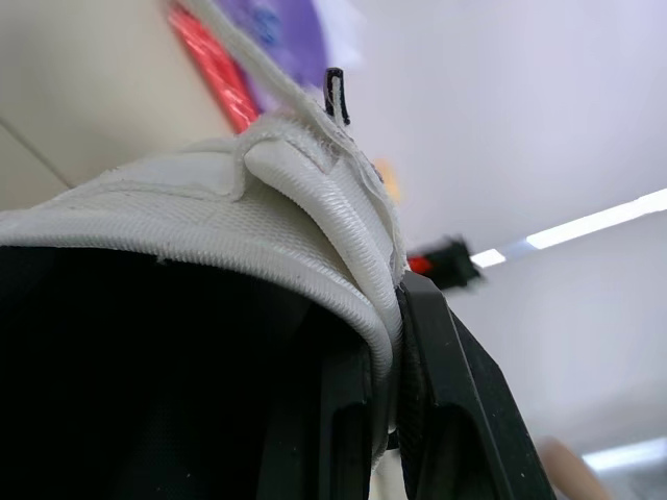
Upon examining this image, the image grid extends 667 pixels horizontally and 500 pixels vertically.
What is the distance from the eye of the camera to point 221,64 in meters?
0.32

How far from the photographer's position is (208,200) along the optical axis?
67 mm

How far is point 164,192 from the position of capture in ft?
0.23

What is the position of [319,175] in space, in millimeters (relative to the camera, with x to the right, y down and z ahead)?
(-3, -12, 66)

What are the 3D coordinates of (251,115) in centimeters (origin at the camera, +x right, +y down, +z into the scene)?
(-7.3, -11.8, 35.5)

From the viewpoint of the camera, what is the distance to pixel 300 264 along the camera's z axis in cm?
6.2

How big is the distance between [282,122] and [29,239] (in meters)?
0.04

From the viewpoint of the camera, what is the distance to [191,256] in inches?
2.39

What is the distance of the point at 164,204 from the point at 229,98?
29.9 cm

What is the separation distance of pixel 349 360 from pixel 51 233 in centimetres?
5.0

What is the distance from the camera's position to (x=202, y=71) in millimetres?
321

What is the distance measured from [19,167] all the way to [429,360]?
0.16m

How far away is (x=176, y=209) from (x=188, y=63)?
32.9 centimetres

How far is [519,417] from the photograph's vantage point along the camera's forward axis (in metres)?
0.06

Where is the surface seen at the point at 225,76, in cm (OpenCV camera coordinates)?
(-8.8, -13.9, 32.4)

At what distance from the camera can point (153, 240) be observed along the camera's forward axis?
6.1cm

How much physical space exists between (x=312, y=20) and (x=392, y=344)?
388 millimetres

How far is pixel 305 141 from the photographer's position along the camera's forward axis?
0.07 m
